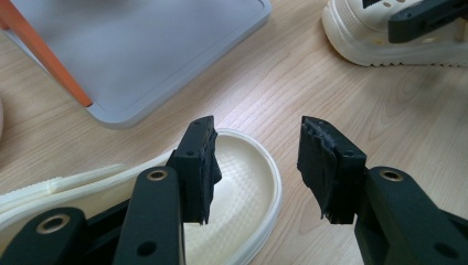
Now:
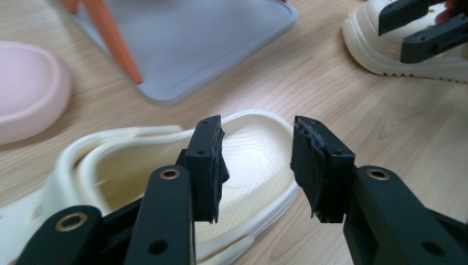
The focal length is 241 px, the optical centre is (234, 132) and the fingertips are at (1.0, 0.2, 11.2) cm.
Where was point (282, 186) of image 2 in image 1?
[257, 215]
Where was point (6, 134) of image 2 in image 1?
out of view
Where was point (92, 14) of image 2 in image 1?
[16, 32]
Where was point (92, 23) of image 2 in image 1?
[22, 41]
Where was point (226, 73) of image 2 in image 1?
[193, 82]
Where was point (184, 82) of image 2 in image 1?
[143, 98]
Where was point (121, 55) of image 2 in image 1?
[60, 77]
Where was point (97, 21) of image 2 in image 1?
[24, 39]
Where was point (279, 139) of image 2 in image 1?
[251, 160]
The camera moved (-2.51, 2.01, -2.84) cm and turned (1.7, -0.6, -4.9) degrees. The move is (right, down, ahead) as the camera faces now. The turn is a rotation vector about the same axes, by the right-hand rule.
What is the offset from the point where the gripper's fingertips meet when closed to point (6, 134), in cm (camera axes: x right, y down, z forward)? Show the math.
Same point in image 1: out of view, so can't triangulate
Depth ≈ 17.5 cm
Right of the camera ≈ -16.8 cm
Down from the camera ≈ 0.1 cm
Offset = (right, down, depth) − fingertips = (-16.8, 0.1, 17.5) − (1.0, 0.2, 11.2) = (-17.8, -0.1, 6.3) cm
If I closed now, would that point be between the fingertips? no
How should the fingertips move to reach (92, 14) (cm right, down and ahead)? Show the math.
Same point in image 1: (16, 32)
Lens distortion: small
Corrected for the turn = (16, 32) rotated by (-1.7, 0.6, 4.9) degrees = (32, 23)
Parallax in x = 32 − 92 = -60 px
Pixels from centre = 32 − 234 = -202 px
Depth = (focal length × move right − pixels from centre × move ahead) ÷ parallax = (241 × (-2.51) − (-202) × (-2.84)) ÷ (-60) = (-604.91 − 573.68) ÷ (-60) = -1178.59 ÷ (-60) = 19.6 cm
Right of the camera ≈ -11.7 cm
Down from the camera ≈ -9.8 cm
Offset = (right, down, depth) − fingertips = (-11.7, -9.8, 19.6) − (1.0, 0.2, 11.2) = (-12.7, -10.0, 8.4) cm
If I closed now, would that point be between the fingertips? no
